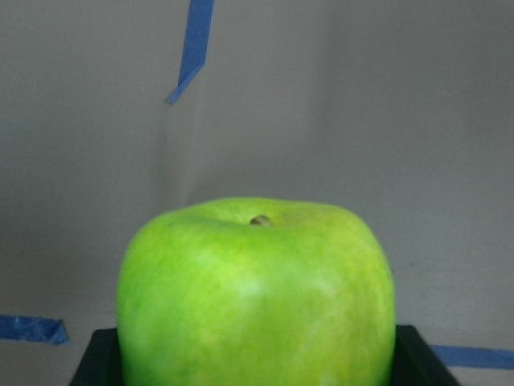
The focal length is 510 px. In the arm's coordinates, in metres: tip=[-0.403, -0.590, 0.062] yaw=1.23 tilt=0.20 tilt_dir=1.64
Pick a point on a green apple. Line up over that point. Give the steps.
Green apple: pixel (255, 308)
Where the gripper would land: (251, 345)
Gap right in the image ≈ -0.006 m
Gap up in the image ≈ 0.021 m
Image right, in the arm's axes = (cos(yaw), sin(yaw)) = (cos(1.23), sin(1.23)) = (0.334, 0.942)
Image up, in the arm's axes = (-sin(yaw), cos(yaw)) = (-0.942, 0.334)
Move = gap right × image right + gap up × image up = -0.006 × (0.334, 0.942) + 0.021 × (-0.942, 0.334) = (-0.022, 0.001) m
New position = tip + move = (-0.403, -0.590) + (-0.022, 0.001) = (-0.425, -0.589) m
Distance to move = √((-0.022)² + 0.001²) = 0.022 m
Lined up to begin with (within 0.02 m)? 0.022 ≥ 0.02, so no
